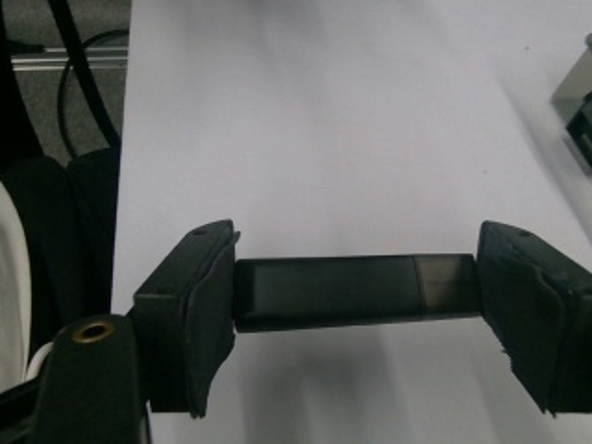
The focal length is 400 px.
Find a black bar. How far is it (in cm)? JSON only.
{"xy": [350, 293], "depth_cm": 8.5}
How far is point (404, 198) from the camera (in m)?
0.16
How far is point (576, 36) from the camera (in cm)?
23.4
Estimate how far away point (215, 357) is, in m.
0.08
